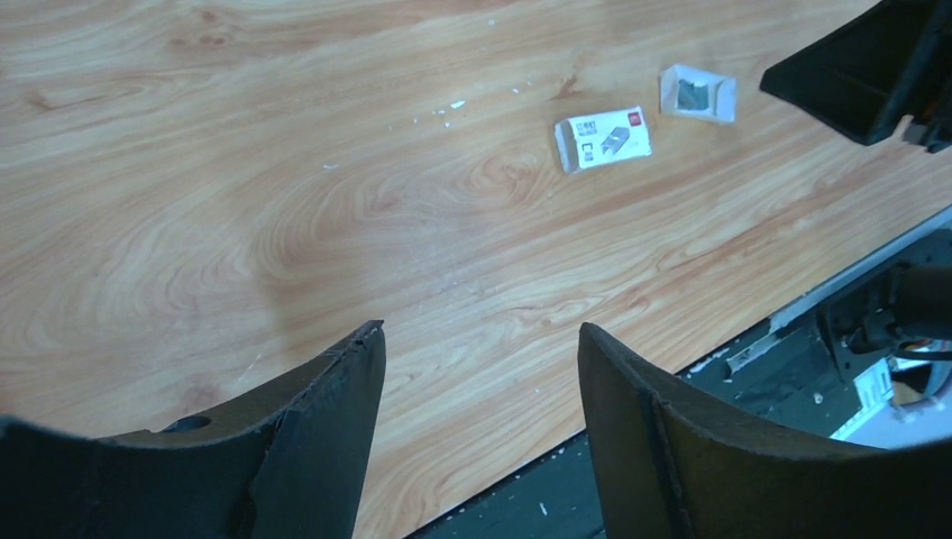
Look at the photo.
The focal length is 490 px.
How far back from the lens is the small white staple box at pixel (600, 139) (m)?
0.286 m

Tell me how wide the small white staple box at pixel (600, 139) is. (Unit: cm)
2.9 cm

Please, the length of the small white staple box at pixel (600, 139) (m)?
0.056 m

